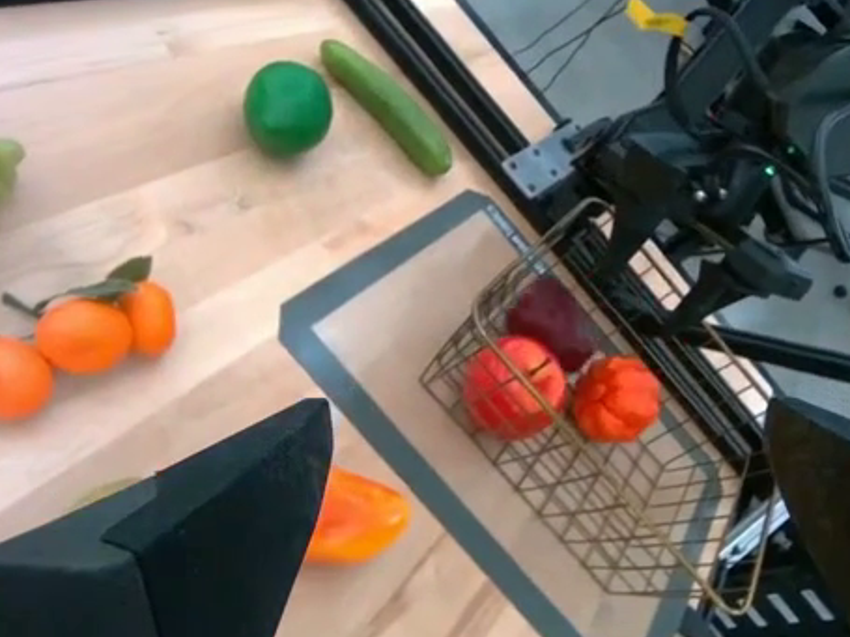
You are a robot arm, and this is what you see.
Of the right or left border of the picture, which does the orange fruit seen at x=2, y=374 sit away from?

right

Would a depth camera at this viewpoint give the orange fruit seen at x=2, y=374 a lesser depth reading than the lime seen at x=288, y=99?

yes

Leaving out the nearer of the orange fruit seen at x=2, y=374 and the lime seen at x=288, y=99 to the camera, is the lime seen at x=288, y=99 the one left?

yes

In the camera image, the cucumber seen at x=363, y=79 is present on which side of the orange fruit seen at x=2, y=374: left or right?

right

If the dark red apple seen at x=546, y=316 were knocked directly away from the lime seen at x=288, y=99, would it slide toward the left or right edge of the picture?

right

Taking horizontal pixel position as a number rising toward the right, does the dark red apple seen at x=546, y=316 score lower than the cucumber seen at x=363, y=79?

no

